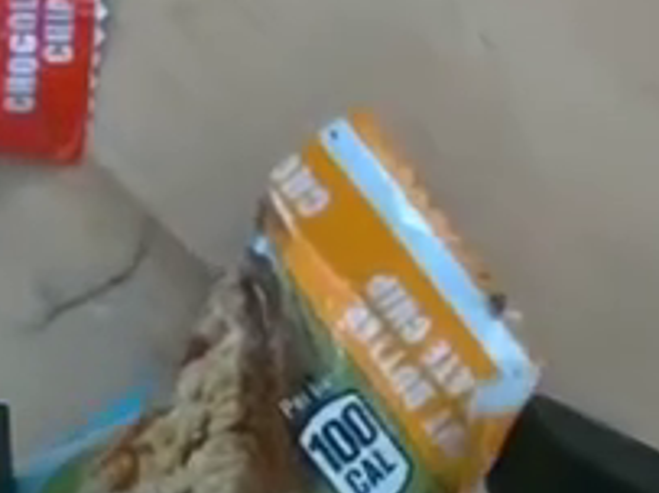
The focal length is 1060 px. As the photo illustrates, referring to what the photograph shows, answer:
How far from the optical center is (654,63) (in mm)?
79

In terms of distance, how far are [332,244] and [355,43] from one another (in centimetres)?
1.6

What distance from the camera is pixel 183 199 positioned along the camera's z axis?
84 millimetres

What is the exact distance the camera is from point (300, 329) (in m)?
0.087

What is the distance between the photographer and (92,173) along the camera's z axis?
86 mm

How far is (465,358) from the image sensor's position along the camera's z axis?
3.43 inches

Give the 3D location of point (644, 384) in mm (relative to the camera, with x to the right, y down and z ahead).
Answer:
(23, 10, 82)

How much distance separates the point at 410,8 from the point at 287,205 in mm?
18

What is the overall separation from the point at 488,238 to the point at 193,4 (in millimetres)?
30

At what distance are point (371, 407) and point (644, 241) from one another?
0.080 feet

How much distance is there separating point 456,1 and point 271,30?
0.049ft

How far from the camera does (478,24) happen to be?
0.274ft

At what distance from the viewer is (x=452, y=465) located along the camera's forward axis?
0.089m

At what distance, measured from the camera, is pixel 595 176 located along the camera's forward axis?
8.1 centimetres

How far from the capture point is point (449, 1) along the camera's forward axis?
0.276 ft

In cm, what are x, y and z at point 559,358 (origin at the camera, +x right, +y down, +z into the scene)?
(1.7, 0.9, 8.4)

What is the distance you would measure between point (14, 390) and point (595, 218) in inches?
2.04

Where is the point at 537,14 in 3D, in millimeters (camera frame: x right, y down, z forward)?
(15, -17, 80)
